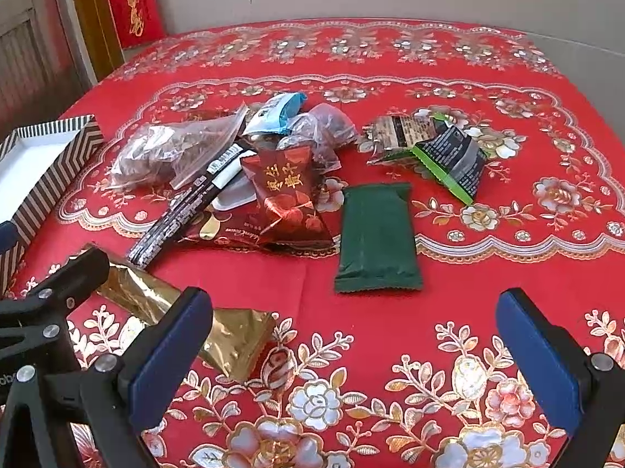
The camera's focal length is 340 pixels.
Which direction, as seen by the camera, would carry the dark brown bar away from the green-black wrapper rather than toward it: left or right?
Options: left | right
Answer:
left
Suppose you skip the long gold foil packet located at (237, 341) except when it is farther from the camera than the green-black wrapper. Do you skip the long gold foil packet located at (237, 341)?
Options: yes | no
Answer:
yes
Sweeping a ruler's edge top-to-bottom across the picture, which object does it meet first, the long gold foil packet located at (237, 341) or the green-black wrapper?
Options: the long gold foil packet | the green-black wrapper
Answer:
the green-black wrapper
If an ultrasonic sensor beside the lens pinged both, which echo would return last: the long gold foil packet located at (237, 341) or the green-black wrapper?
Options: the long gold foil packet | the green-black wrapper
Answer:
the green-black wrapper
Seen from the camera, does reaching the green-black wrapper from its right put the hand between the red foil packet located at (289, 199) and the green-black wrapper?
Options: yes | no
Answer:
no
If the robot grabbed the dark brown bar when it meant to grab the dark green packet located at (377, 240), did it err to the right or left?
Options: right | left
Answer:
left
